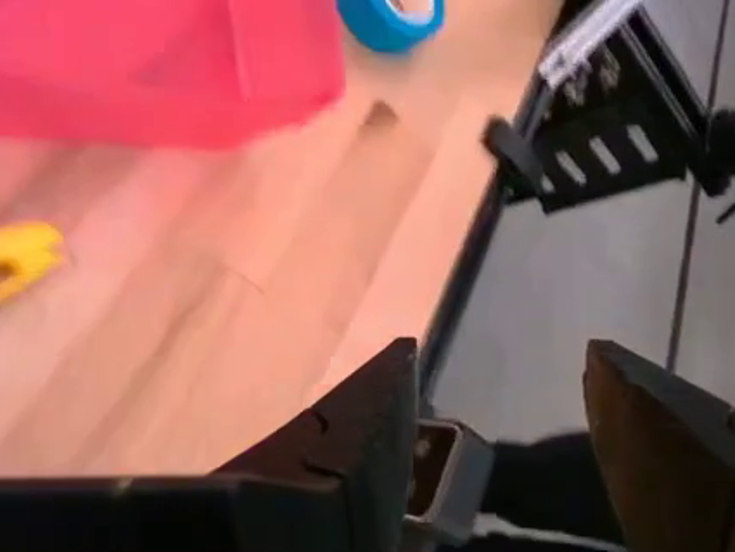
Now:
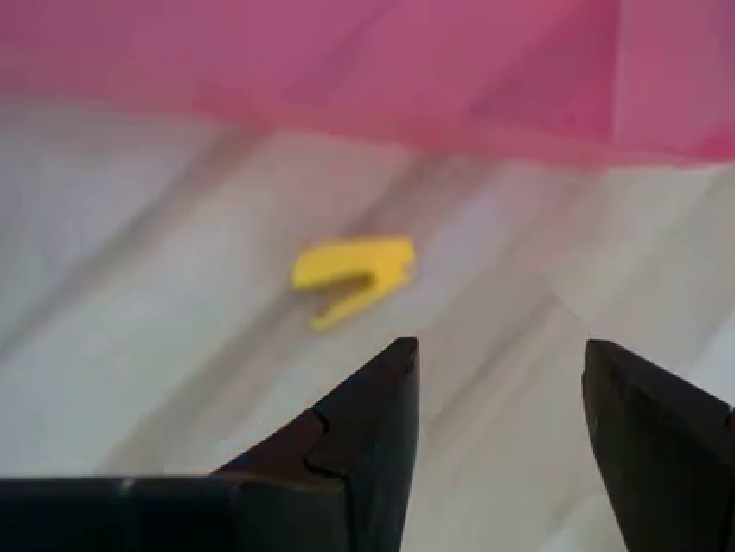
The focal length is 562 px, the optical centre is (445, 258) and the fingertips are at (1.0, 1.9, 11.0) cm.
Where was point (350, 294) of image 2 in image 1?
out of view
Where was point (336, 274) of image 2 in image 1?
out of view
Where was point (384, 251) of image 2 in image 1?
[21, 239]
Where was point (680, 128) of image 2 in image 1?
[295, 88]
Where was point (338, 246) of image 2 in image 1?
out of view
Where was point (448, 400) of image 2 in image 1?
[133, 377]
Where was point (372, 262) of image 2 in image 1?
[9, 250]
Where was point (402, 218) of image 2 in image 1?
[41, 210]
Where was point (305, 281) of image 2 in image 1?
out of view
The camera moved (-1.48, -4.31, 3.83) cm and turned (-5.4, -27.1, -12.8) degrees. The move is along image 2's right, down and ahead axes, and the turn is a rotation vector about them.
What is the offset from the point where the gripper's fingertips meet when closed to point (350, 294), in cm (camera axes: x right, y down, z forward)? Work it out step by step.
Same point in image 1: out of view, so can't triangulate
Depth ≈ 19.0 cm
Right of the camera = (x − centre x) × depth / focal length = (350 − 445) × 19.0 / 562 = -3.2 cm
Down from the camera = (y − centre y) × depth / focal length = (294 − 258) × 19.0 / 562 = 1.2 cm
Offset = (right, down, depth) − fingertips = (-3.2, 1.2, 19.0) − (1.0, 1.9, 11.0) = (-4.2, -0.7, 8.0) cm
Would closing now pinch that exact spot? no
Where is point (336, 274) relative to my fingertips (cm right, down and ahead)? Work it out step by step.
Same point in image 1: out of view, so can't triangulate
Depth ≈ 17.7 cm
Right of the camera = (x − centre x) × depth / focal length = (336 − 445) × 17.7 / 562 = -3.4 cm
Down from the camera = (y − centre y) × depth / focal length = (274 − 258) × 17.7 / 562 = 0.5 cm
Offset = (right, down, depth) − fingertips = (-3.4, 0.5, 17.7) − (1.0, 1.9, 11.0) = (-4.4, -1.4, 6.7) cm
Would closing now pinch that exact spot? no
